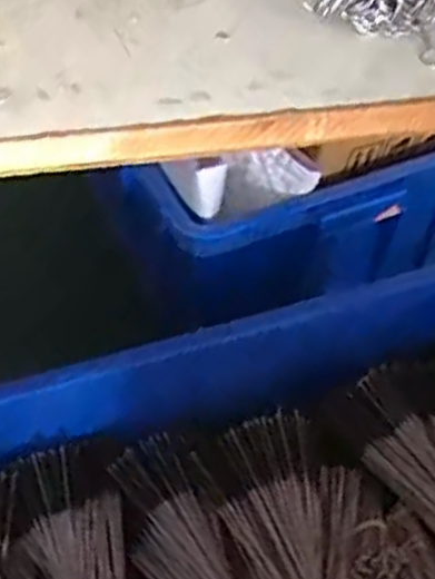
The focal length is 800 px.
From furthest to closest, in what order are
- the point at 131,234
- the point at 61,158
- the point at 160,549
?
the point at 131,234
the point at 160,549
the point at 61,158

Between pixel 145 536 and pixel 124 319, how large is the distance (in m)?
0.230

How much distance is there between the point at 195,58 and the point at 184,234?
0.559 metres

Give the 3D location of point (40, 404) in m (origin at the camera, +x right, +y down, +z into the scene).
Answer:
(-0.150, 0.097, 0.687)

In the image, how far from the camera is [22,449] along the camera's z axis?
2.279 ft

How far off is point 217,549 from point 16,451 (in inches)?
7.37

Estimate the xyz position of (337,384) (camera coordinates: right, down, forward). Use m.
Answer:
(0.106, 0.084, 0.725)

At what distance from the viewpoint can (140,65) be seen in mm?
257

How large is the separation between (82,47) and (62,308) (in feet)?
1.945

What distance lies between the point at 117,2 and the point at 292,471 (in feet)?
1.630

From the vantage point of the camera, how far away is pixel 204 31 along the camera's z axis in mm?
271

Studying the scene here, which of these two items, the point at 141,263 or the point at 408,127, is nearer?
the point at 408,127

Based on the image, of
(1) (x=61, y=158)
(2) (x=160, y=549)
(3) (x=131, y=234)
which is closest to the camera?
(1) (x=61, y=158)

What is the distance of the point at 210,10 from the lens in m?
0.277

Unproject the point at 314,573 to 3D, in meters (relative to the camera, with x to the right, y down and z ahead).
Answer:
(0.077, 0.225, 0.661)

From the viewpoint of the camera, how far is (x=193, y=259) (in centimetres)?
82.9

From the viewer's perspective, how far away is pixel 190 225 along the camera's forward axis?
2.677ft

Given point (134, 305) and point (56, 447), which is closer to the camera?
point (56, 447)

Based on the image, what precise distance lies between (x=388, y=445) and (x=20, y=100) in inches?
22.11

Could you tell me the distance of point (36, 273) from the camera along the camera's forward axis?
0.821 meters

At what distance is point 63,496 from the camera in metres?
0.697

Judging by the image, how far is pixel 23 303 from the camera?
83.0 centimetres
